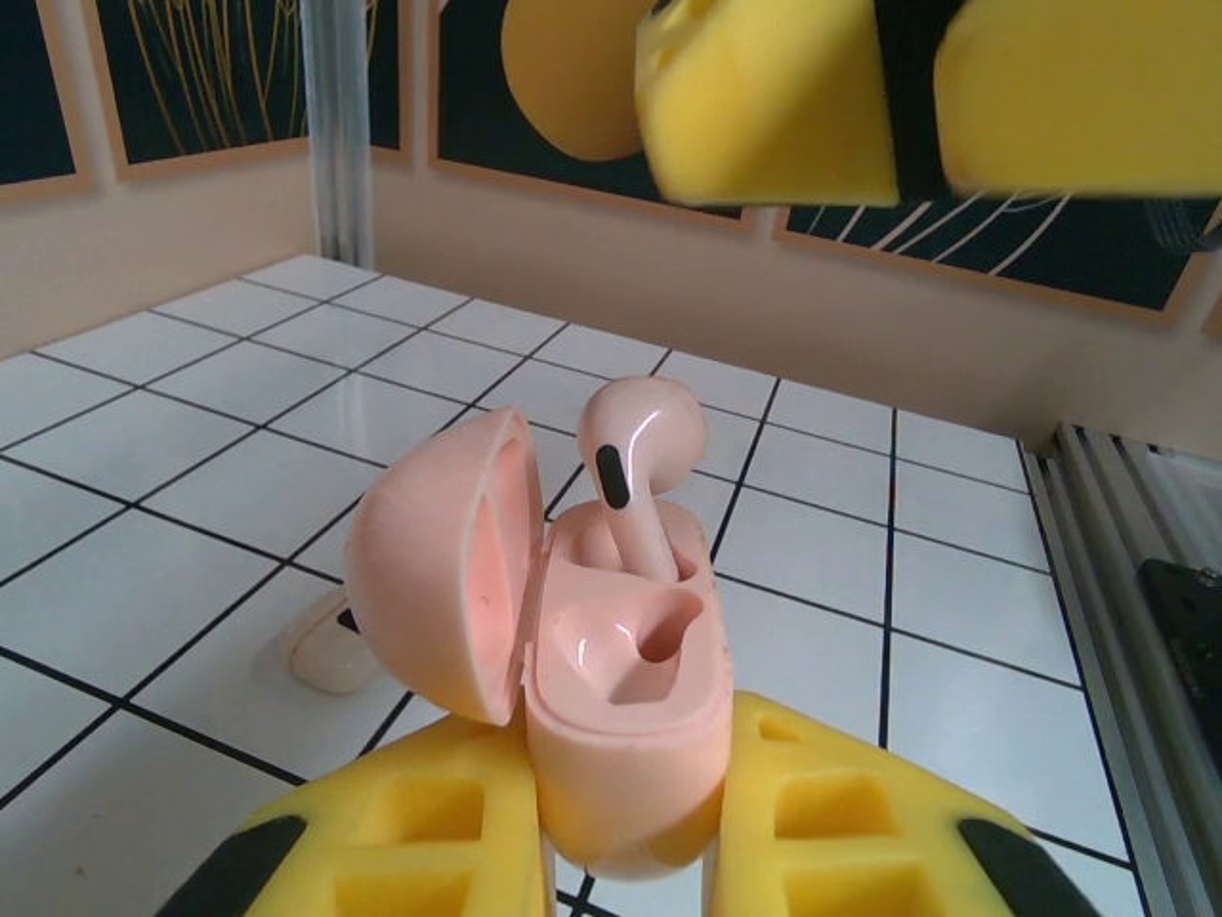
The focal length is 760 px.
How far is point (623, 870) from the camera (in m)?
0.073
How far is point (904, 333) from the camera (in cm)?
67.4
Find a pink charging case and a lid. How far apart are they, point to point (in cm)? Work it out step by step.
Pink charging case: at (485, 616), depth ~ 7.2 cm
Lid: at (447, 530), depth ~ 6.8 cm
Difference in the image plane ~ 0.9 cm
Depth difference = 7.2 - 6.8 = 0.4 cm
Distance = sqrt(difference in the image plane**2 + depth difference**2) = sqrt(0.9**2 + 0.4**2) = 1.0 cm
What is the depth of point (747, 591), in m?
0.414
